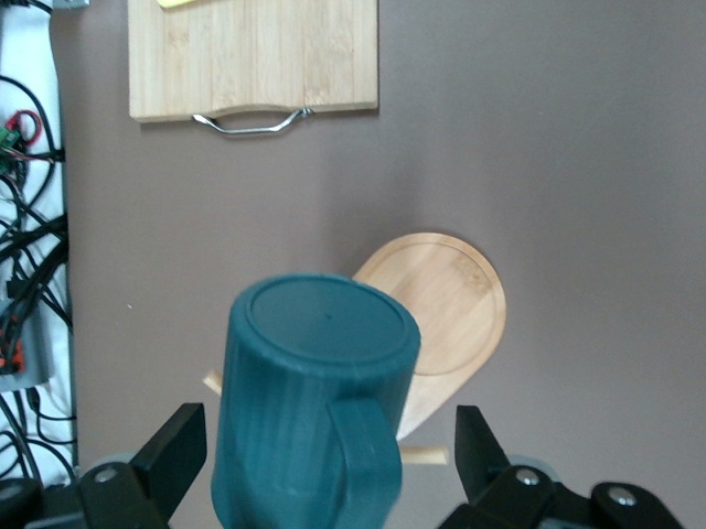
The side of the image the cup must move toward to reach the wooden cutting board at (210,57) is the left.
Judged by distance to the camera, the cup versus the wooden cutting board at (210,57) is closer.
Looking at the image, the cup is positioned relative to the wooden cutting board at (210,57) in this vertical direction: down.
